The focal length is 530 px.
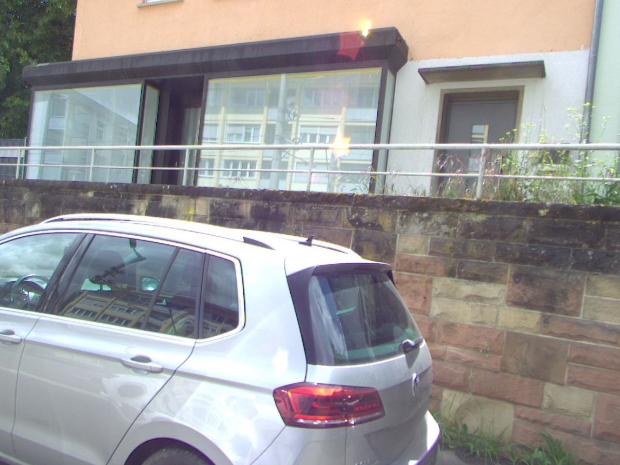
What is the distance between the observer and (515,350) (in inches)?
156

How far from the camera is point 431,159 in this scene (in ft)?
27.7

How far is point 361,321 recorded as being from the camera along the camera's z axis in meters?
2.45

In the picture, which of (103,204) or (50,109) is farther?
(50,109)

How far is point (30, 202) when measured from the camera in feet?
22.6

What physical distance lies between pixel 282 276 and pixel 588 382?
2.60 meters

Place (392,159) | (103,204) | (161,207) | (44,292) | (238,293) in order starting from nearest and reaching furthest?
(238,293)
(44,292)
(161,207)
(103,204)
(392,159)

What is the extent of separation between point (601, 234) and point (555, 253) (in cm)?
31

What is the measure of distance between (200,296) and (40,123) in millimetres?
11287

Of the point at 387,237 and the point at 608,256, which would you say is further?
the point at 387,237

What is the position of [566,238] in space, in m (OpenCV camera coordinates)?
(1.82, 0.04, 3.88)

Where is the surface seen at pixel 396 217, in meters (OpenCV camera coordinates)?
(0.72, -0.11, 4.49)

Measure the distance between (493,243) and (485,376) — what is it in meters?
0.98

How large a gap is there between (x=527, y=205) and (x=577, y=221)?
0.50 m

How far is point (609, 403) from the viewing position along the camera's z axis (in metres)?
3.67

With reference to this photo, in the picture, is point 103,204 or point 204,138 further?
point 204,138

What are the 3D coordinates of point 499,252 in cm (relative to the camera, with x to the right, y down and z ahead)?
(142, 15, 409)

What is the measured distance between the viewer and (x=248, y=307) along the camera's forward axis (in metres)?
2.27

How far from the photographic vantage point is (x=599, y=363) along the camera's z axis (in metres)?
3.69

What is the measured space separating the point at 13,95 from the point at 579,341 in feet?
47.9

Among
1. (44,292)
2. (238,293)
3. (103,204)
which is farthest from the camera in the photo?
(103,204)

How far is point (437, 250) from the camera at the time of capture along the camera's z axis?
4301 millimetres

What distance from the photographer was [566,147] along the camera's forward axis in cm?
407
